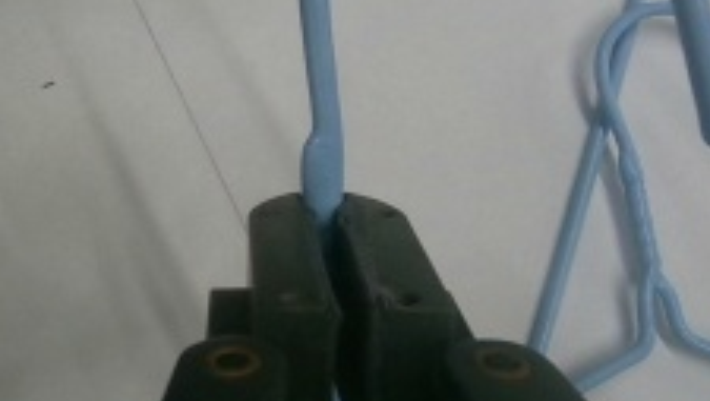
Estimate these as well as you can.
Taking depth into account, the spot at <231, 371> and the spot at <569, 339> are 15.0 centimeters apart.
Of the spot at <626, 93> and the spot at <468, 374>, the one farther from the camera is the spot at <626, 93>.
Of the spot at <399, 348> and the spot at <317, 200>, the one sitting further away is the spot at <317, 200>.
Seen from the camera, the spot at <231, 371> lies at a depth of 6.6 centimeters.
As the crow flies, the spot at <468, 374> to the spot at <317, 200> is 3.8 centimeters.
